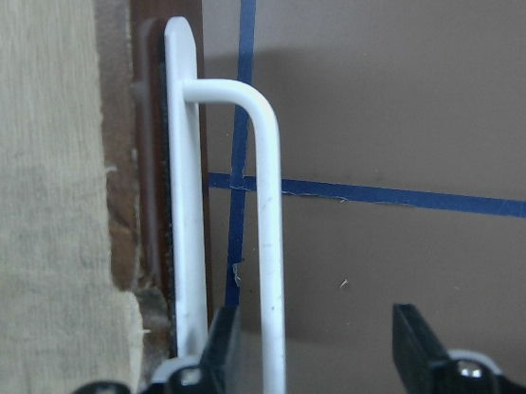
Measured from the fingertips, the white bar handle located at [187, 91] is 3.7 in away.
